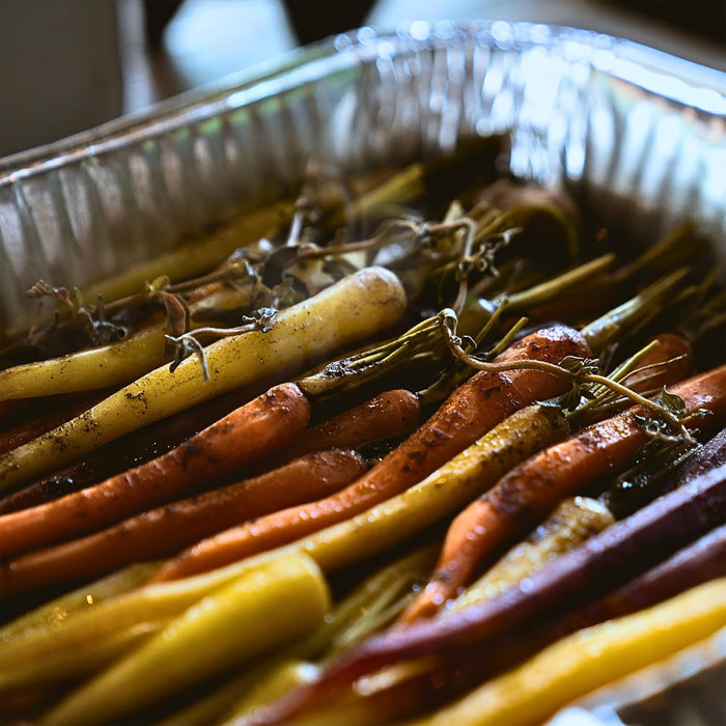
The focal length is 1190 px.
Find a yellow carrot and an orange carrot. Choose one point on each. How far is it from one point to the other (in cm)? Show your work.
Yellow carrot: at (204, 641), depth: about 29.8 cm
Orange carrot: at (407, 456), depth: about 34.8 cm
Offset in the image plane: about 6.7 cm
Depth offset = 34.8 - 29.8 = 5.0 cm
Distance = sqrt(offset in the image plane^2 + depth offset^2) = sqrt(6.7^2 + 5.0^2) = 8.4 cm
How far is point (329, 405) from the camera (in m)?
0.369
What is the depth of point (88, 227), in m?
0.441
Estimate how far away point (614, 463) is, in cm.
35.1
